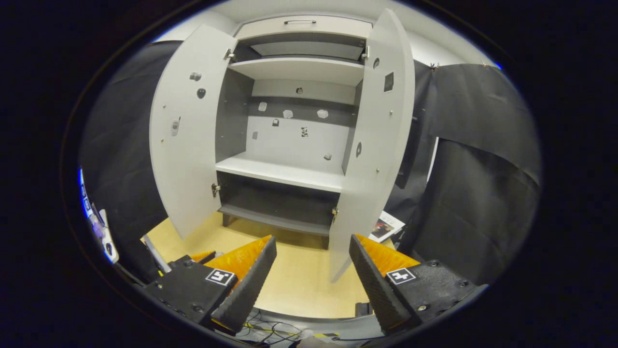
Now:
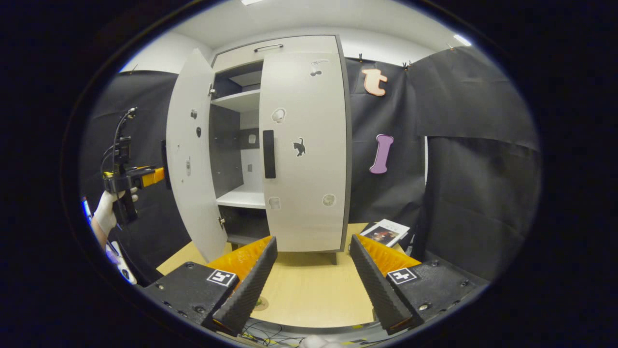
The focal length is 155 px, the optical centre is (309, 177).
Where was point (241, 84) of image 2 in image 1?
[261, 53]
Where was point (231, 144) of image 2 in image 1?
[240, 109]
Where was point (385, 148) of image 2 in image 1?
hidden
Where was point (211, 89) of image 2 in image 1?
[230, 53]
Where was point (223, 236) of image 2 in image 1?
[215, 203]
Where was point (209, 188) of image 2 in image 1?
[209, 152]
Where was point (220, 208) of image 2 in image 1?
[218, 174]
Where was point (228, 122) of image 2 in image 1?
[240, 87]
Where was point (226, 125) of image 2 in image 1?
[238, 90]
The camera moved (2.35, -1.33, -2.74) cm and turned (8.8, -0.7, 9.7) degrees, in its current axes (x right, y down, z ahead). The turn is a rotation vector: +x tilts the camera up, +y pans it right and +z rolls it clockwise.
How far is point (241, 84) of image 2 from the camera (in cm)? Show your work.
In image 1: (261, 53)
Lens distortion: too large to triangulate
Depth ≈ 60.0 cm
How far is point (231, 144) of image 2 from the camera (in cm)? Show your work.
In image 1: (240, 109)
Lens distortion: too large to triangulate
Depth ≈ 64.7 cm
